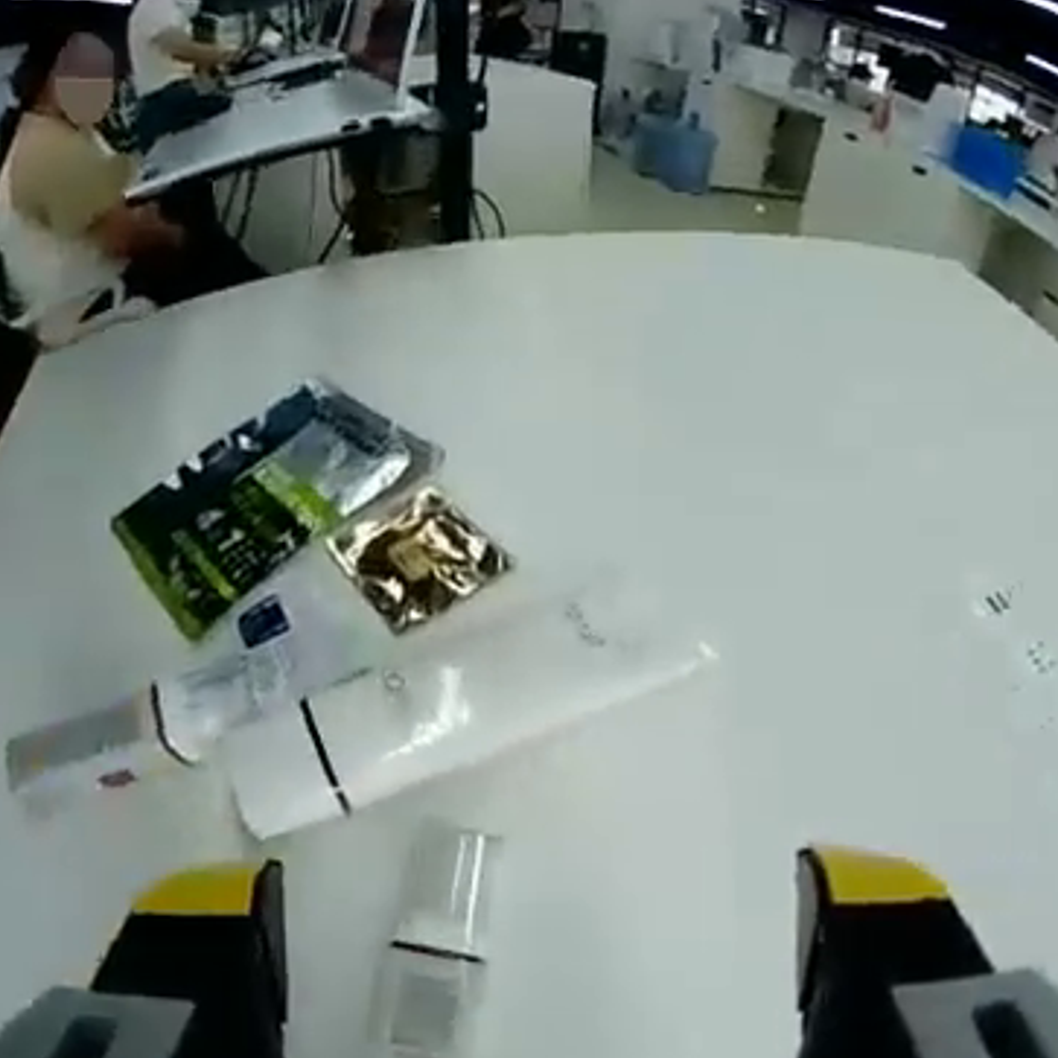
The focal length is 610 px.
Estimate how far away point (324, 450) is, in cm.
30.8
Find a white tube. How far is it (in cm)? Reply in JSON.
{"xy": [412, 721], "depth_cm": 19.7}
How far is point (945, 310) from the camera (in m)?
0.531
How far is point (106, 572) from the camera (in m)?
0.257
